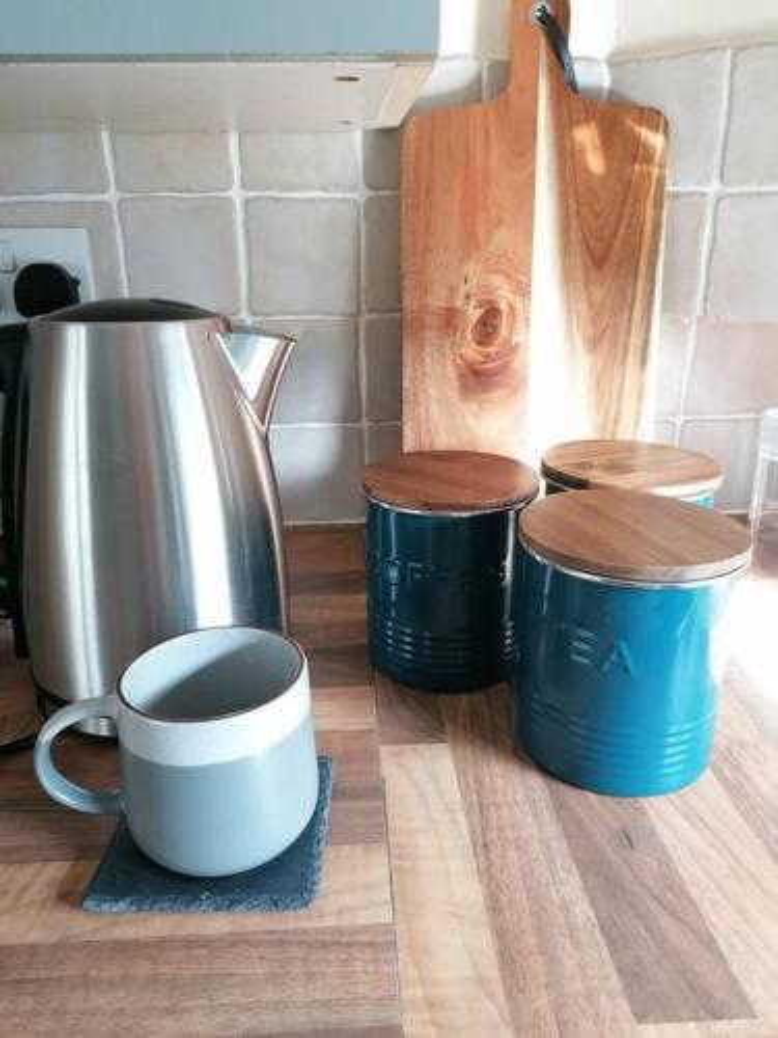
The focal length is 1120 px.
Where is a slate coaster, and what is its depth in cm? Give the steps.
Pixel: (220, 891)
Endpoints: (84, 897), (322, 856)
Apparent size = sqrt((322 - 84)^2 + (897 - 856)^2) = 242 px
Real size ≈ 11.0 cm
Depth = focal length * real size / apparent size = 1120 * 11.0 / 242 = 50.9 cm
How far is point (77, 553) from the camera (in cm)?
58.2
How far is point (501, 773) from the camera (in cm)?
61.9
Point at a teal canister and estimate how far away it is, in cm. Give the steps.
Pixel: (623, 638)
Endpoints: (613, 794), (631, 493)
Apparent size = sqrt((631 - 613)^2 + (794 - 493)^2) = 302 px
Real size ≈ 16.0 cm
Depth = focal length * real size / apparent size = 1120 * 16.0 / 302 = 59.3 cm
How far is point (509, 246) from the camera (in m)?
0.814
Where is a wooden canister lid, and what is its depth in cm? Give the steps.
Pixel: (633, 536)
Endpoints: (519, 524), (749, 549)
Apparent size = sqrt((749 - 519)^2 + (549 - 524)^2) = 231 px
Real size ≈ 12.4 cm
Depth = focal length * real size / apparent size = 1120 * 12.4 / 231 = 60.1 cm
